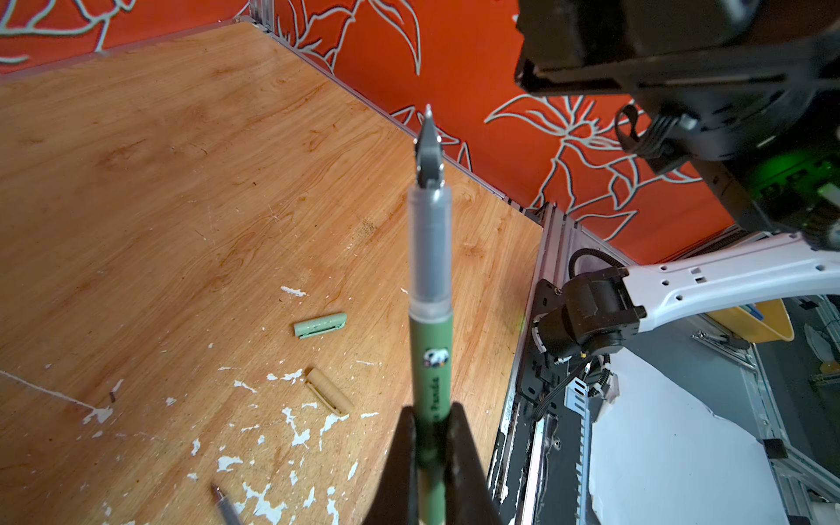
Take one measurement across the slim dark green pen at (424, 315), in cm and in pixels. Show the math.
Real size ≈ 1.2 cm
Edge pixels: (409, 315), (452, 315)
Apparent size = 452 - 409 = 43 px
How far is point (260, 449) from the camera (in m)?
0.27
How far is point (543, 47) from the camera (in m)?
0.09
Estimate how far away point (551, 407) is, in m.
0.40
